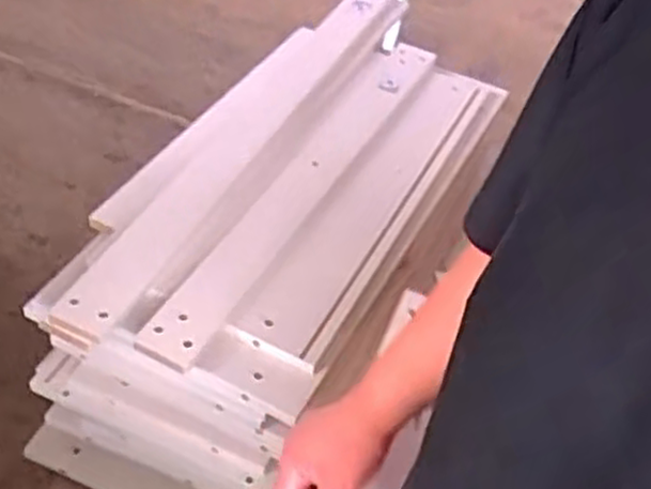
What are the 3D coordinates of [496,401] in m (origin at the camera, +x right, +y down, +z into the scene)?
(0.063, 0.058, 0.307)

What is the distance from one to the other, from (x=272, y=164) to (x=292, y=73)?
322 mm

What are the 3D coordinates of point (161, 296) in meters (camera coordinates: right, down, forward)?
(-0.223, 0.071, 1.101)

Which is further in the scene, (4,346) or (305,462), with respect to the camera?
(4,346)

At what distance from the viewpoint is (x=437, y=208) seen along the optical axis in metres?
1.330

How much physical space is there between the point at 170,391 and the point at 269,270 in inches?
8.38

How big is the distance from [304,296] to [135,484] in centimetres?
37.4

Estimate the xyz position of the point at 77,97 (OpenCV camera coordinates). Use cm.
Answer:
(-83.6, -49.3, 267.5)

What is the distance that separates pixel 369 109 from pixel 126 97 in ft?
5.122

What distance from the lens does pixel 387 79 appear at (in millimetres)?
1533

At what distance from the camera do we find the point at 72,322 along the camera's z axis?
3.359 feet

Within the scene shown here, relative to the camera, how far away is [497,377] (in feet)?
1.019

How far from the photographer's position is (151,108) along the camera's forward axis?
2798 millimetres

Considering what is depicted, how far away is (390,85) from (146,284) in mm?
672

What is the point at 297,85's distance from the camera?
1513mm

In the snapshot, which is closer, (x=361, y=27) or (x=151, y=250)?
(x=151, y=250)

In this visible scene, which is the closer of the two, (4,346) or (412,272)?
(412,272)

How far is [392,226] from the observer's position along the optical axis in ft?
4.171

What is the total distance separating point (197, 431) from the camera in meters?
1.100

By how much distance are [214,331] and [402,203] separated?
1.343ft

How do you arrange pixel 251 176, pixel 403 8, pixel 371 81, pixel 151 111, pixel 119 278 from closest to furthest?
1. pixel 119 278
2. pixel 251 176
3. pixel 371 81
4. pixel 403 8
5. pixel 151 111

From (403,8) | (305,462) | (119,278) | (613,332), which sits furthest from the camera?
(403,8)

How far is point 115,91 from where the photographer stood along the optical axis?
274.9cm
